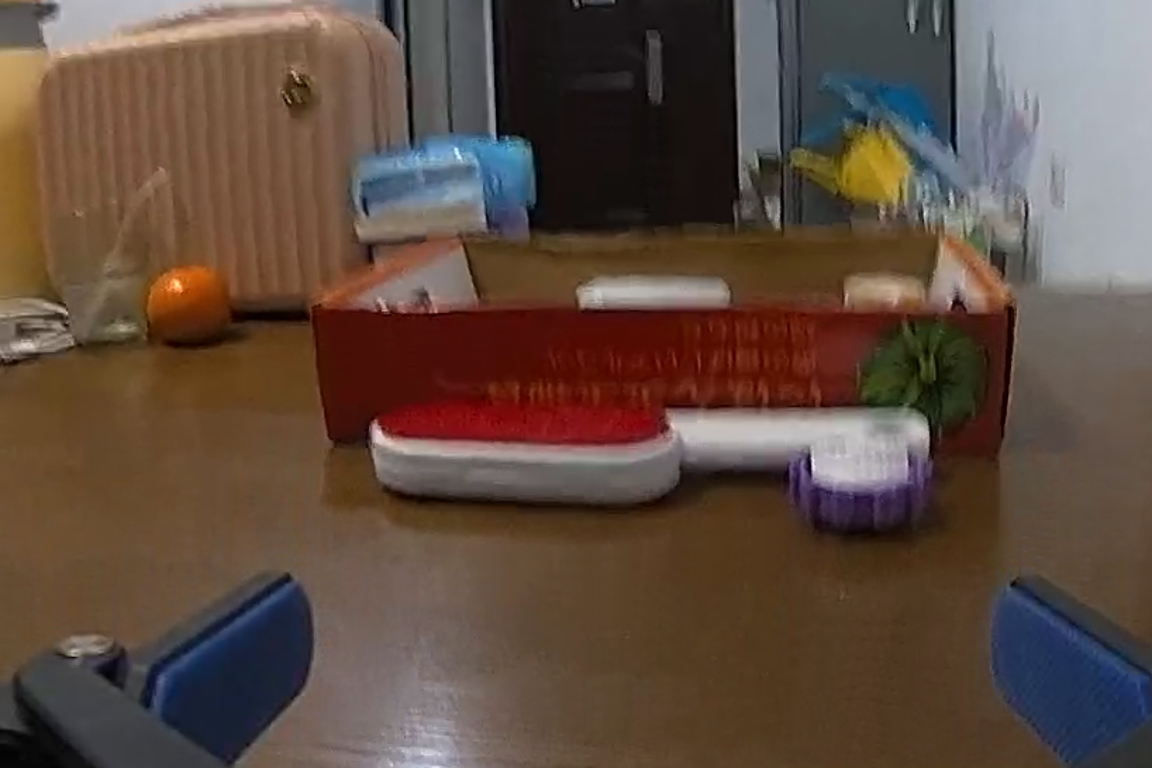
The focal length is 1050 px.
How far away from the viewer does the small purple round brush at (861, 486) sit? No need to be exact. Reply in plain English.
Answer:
The range from the camera to the small purple round brush at (861, 486) is 37cm.
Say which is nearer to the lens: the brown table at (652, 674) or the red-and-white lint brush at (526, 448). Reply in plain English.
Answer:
Comparing the brown table at (652, 674) with the red-and-white lint brush at (526, 448), the nearer to the camera is the brown table.
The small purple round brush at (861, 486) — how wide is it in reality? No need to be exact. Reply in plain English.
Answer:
The width of the small purple round brush at (861, 486) is 5cm.
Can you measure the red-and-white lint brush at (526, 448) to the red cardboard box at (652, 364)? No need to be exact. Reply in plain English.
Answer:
A string stretched from the red-and-white lint brush at (526, 448) to the red cardboard box at (652, 364) would measure 8cm.
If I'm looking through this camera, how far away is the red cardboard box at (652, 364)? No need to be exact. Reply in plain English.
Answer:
The red cardboard box at (652, 364) is at a depth of 46cm.
